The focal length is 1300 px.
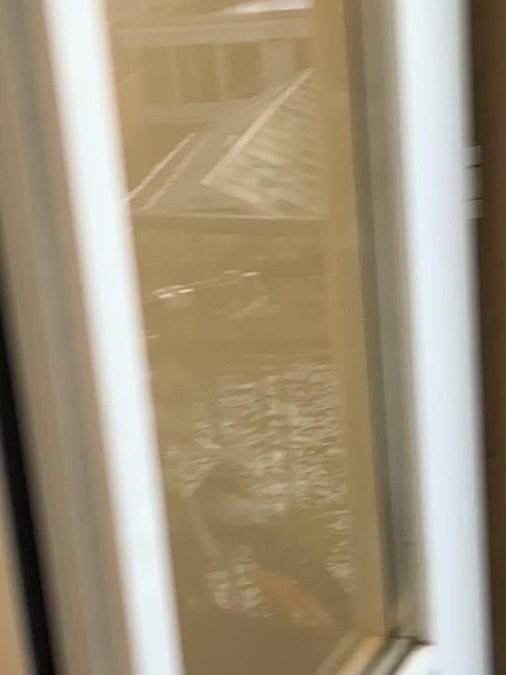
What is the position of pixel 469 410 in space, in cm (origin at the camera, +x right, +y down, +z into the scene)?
(19, 7, 116)

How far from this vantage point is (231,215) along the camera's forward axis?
1.40 metres

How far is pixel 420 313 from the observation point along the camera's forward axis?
1059 mm

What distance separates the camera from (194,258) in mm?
1461

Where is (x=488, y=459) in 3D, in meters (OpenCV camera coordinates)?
(0.22, 0.12, 1.23)

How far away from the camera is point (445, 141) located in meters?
1.04

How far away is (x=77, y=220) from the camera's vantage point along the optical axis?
0.65 metres

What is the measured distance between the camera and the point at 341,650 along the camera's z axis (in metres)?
1.45

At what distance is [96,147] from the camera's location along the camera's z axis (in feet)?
2.13

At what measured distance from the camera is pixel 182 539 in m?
1.63

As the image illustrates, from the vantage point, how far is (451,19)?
103 cm
